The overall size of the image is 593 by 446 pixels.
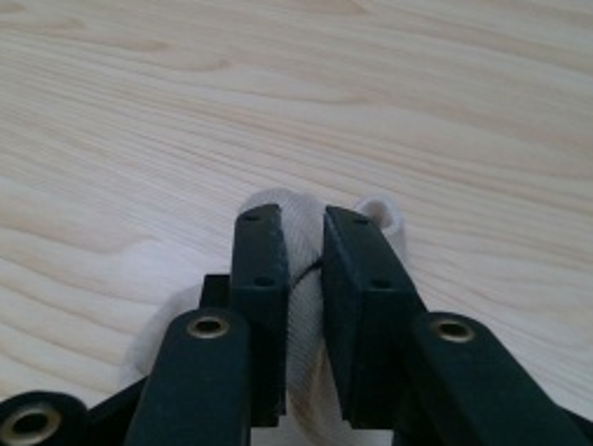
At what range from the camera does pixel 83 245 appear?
17.3cm

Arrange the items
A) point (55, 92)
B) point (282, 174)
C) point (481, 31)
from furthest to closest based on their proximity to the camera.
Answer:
point (481, 31) > point (55, 92) > point (282, 174)

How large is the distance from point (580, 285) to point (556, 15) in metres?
0.15

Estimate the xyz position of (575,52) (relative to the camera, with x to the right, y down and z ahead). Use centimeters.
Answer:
(12.7, -7.8, 24.4)

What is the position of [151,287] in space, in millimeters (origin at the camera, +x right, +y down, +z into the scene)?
(-48, 21, 165)

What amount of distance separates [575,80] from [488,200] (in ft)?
0.28

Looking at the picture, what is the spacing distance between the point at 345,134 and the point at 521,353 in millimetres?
102

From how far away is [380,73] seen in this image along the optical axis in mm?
230

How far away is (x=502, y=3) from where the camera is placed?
0.26 meters

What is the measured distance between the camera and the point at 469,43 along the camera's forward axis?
24.5 cm

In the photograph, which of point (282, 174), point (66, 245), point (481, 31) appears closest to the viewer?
point (66, 245)

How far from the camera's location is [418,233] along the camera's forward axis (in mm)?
183

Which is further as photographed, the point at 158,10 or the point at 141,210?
the point at 158,10

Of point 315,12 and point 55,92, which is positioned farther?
point 315,12

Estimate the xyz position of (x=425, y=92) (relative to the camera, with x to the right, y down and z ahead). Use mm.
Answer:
(55, -56, 224)

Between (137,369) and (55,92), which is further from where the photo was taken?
(55,92)

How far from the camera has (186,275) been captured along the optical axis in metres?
0.17

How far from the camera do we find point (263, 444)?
13.9 cm

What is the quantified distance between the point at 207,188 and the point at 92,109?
0.222 feet

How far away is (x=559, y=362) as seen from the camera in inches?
6.25

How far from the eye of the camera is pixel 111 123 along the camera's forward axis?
0.679ft

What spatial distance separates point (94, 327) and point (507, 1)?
9.78 inches

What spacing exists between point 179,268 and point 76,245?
3.9 centimetres
